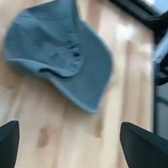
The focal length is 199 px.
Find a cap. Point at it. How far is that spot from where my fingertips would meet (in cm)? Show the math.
Where the fingertips would meet: pixel (74, 132), depth ≈ 11.0 cm
Cap: pixel (60, 50), depth ≈ 39.0 cm
Ahead = object depth − fingertip depth = 39.0 − 11.0 = 28.0 cm
Right of the fingertips ≈ 0.0 cm
Down from the fingertips ≈ -11.3 cm
Straight-line distance = √(ahead² + right² + down²) = √(28.0² + 0.0² + (-11.3)²) = 30.2 cm
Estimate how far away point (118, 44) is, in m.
0.50
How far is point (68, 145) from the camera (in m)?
0.35
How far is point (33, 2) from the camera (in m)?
0.41
